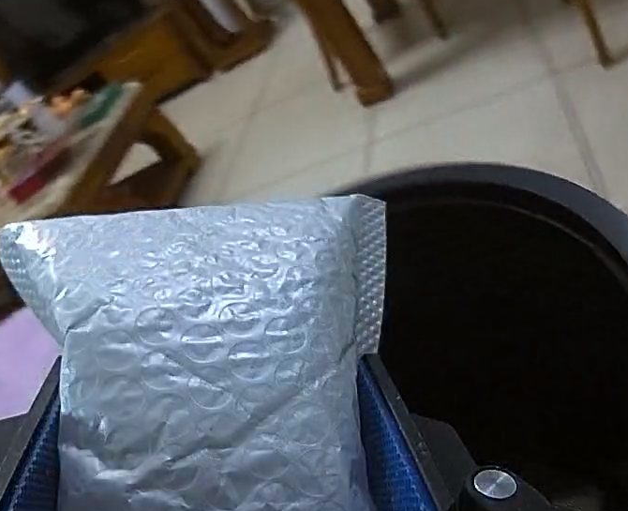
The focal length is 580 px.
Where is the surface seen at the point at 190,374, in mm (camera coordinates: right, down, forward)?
(-24, 24, 114)

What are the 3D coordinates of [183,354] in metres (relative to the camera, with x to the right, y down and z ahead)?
(-0.026, 0.020, 0.115)

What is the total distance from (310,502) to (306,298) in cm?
4.4

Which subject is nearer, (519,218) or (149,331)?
(149,331)

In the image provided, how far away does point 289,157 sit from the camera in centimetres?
222.8

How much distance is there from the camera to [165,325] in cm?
11.8

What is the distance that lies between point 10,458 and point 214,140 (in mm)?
2750

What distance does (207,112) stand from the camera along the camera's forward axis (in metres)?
3.073

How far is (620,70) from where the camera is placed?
4.958 feet

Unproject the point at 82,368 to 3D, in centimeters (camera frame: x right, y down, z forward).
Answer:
(-4.6, 2.4, 11.1)

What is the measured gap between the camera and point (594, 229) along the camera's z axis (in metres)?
0.238

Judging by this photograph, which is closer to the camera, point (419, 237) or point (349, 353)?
point (349, 353)

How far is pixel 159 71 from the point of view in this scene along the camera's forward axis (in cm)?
343.8

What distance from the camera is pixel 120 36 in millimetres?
3359

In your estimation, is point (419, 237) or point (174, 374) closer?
point (174, 374)

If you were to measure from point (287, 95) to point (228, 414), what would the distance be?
2672 millimetres

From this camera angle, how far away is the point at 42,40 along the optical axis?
140.63 inches

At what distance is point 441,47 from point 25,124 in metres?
1.832

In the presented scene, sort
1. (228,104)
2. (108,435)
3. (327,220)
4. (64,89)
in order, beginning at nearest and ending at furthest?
(108,435)
(327,220)
(228,104)
(64,89)

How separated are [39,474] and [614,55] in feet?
6.214

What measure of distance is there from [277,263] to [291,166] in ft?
6.768

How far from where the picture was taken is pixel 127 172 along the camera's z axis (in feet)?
8.734

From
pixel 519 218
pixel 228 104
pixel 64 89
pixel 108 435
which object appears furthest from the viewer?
pixel 64 89
